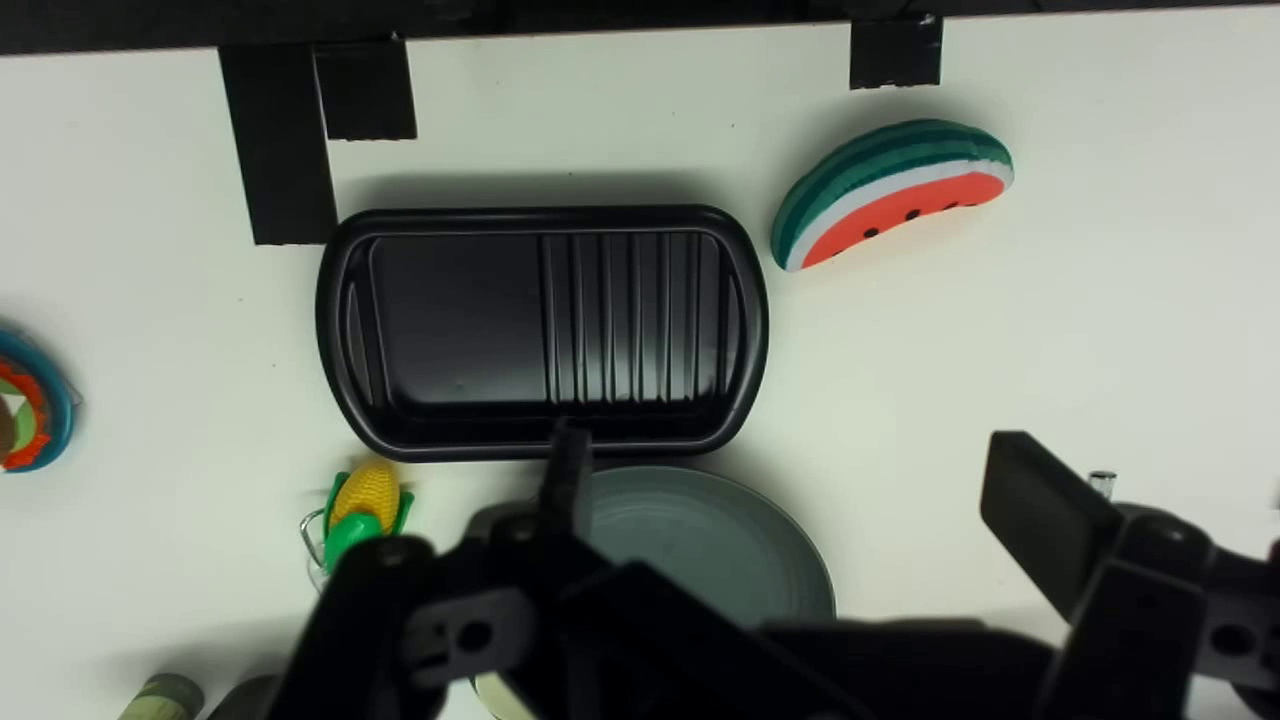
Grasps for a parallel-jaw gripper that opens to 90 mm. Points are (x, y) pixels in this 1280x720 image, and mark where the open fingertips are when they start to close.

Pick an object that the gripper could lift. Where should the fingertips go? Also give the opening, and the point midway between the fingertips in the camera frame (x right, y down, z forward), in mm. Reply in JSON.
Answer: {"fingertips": [[860, 117], [892, 237]], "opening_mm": 71, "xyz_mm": [130, -102, 409]}

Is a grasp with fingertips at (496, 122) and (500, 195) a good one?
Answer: No

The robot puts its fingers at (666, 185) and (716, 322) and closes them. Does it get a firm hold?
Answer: No

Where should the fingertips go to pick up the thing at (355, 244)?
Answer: [[540, 186], [544, 254]]

